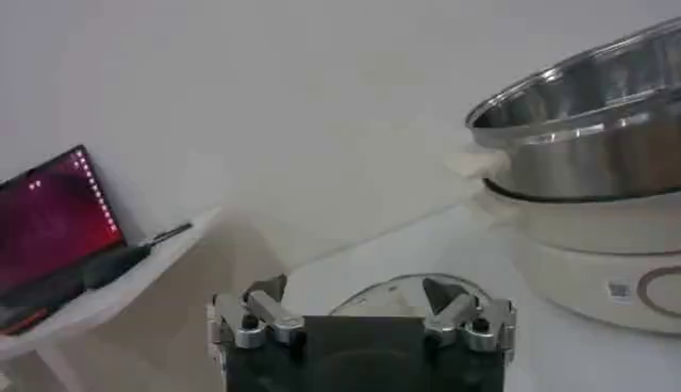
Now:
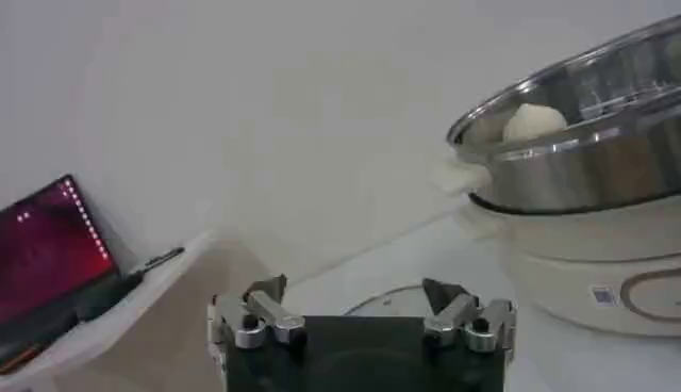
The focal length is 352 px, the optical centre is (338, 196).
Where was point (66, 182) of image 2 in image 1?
[78, 153]
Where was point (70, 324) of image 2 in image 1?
[77, 291]
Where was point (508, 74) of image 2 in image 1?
[529, 63]
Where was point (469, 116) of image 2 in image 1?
[489, 102]
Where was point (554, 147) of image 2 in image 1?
[578, 132]
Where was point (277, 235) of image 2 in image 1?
[284, 217]
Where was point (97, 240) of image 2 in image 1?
[106, 212]
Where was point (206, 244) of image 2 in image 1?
[214, 221]
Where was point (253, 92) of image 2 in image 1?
[268, 70]
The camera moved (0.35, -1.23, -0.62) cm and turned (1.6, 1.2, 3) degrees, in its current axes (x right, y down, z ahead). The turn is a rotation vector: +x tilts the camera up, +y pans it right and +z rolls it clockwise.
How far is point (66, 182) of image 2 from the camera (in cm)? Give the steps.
Match in image 1: (78, 153)
Lens distortion: small
Without the rotation = (78, 153) rotated by (-1.6, -1.2, -3) degrees = (65, 176)
Shift in y = 176 - 182 = -6 px, too small to triangulate
Depth ~ 75.2 cm
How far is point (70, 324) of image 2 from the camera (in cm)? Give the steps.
Match in image 1: (77, 291)
Lens distortion: small
Without the rotation = (77, 291) rotated by (-1.6, -1.2, -3) degrees = (69, 317)
Shift in y = 317 - 324 = -7 px, too small to triangulate
Depth ~ 54.8 cm
